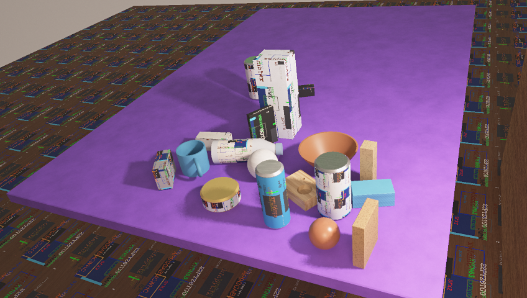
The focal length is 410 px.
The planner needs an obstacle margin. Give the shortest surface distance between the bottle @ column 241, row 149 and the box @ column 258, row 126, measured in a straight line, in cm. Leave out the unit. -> 0.7
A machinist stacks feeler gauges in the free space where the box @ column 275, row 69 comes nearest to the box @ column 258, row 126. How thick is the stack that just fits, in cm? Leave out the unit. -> 0.7
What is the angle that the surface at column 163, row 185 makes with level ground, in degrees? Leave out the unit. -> 90
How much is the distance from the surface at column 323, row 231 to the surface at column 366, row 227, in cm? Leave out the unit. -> 8.4
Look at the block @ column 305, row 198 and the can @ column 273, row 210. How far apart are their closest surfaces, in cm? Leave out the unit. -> 3.2
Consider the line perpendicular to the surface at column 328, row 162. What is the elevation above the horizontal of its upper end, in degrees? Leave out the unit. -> 90
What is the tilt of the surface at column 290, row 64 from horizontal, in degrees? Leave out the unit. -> 90
